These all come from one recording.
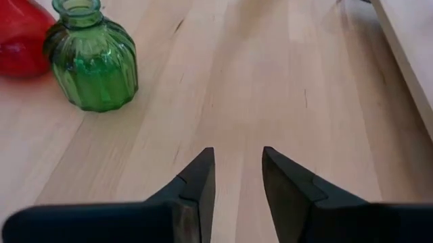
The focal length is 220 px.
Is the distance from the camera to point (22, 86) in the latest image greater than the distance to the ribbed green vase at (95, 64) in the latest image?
Yes.

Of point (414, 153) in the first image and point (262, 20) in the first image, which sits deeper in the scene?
point (262, 20) in the first image

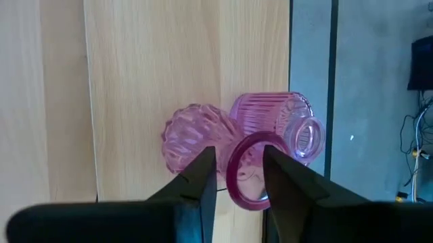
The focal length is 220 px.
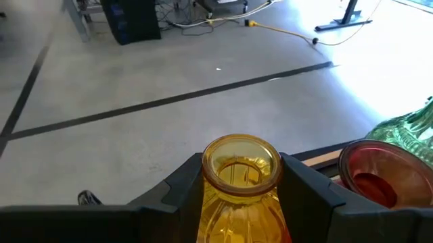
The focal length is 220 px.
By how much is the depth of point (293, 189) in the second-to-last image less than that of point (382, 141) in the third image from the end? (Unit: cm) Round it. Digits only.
17

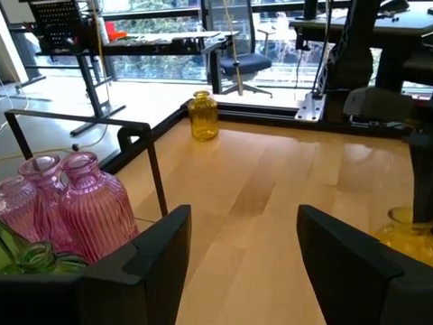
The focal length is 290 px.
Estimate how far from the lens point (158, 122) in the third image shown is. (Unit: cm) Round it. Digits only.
148

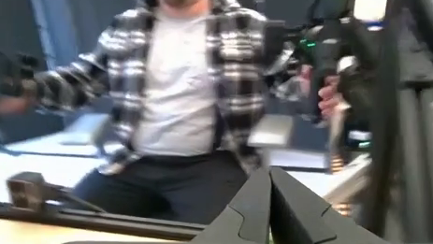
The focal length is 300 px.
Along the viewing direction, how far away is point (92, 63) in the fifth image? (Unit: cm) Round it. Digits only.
71

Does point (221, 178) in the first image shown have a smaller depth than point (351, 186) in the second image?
Yes.

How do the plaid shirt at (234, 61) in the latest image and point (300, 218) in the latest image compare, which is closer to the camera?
point (300, 218) in the latest image

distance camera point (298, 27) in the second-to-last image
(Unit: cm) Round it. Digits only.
105

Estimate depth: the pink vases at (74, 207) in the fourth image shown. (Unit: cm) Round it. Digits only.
26

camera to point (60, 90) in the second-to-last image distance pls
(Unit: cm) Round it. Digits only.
374

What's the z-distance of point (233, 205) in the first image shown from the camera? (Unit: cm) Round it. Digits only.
17

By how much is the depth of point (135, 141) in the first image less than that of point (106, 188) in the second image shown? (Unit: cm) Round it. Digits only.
3

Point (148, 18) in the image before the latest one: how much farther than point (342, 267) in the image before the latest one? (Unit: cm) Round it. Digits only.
340

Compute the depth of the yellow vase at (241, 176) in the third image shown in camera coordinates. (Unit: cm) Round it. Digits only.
10

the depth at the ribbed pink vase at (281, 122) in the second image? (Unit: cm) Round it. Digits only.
16

